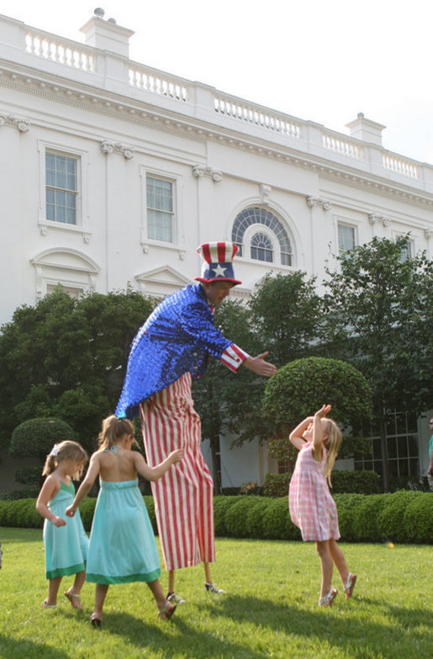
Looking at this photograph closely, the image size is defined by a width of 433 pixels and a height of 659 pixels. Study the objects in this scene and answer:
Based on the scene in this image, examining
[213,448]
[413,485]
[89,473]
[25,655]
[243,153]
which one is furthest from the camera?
[243,153]

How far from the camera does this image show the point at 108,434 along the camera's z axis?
16.2ft

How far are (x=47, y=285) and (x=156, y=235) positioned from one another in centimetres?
447

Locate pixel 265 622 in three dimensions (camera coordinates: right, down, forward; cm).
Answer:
(29, 171, 446)

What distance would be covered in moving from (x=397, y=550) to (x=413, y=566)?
1.69 m

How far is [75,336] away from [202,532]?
1317cm

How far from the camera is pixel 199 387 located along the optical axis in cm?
1886

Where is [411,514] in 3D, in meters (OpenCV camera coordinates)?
(2.34, 2.22, 9.16)

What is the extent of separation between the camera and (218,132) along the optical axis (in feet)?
86.2

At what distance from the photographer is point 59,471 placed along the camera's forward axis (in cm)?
559

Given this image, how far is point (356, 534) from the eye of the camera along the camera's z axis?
380 inches

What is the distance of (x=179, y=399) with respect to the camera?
5391mm

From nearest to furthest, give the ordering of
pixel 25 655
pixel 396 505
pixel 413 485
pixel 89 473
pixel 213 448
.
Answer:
1. pixel 25 655
2. pixel 89 473
3. pixel 396 505
4. pixel 413 485
5. pixel 213 448

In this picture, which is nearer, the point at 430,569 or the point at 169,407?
the point at 169,407

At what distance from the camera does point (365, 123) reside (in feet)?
107

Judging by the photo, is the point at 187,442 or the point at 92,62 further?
the point at 92,62

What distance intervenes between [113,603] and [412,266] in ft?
45.0

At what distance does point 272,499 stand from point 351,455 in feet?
10.8

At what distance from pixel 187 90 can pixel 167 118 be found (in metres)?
2.22

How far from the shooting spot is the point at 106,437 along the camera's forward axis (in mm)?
4953

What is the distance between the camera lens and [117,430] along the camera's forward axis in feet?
16.1

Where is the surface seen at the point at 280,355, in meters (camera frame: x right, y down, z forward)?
(1.54, 0.62, 18.42)

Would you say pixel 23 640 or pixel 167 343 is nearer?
pixel 23 640
